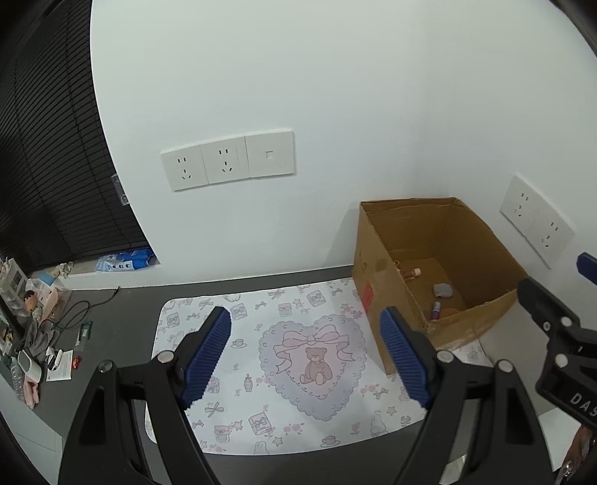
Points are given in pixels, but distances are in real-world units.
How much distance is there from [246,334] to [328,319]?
0.625 ft

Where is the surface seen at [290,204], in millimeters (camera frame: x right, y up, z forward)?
(-17, 80, 489)

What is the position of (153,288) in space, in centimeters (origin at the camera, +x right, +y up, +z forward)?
(-44.4, -13.9, 60.1)

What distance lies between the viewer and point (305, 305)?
0.545 meters

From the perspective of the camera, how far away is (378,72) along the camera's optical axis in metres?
0.314

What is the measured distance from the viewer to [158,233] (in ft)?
1.599

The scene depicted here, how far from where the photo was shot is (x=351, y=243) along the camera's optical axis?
22.95 inches

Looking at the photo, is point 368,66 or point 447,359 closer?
point 447,359

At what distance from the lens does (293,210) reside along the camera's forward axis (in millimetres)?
498

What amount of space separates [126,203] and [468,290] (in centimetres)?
85.2

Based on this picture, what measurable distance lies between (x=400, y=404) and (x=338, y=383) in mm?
137

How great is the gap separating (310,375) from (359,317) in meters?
0.179

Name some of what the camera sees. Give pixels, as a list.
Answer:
- dark desk (111, 326)

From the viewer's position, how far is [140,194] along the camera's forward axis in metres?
0.414

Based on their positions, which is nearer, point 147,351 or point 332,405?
point 332,405

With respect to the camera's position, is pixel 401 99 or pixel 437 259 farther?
pixel 437 259

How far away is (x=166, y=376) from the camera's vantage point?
6.3 centimetres

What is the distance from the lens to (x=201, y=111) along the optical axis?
33.2 cm
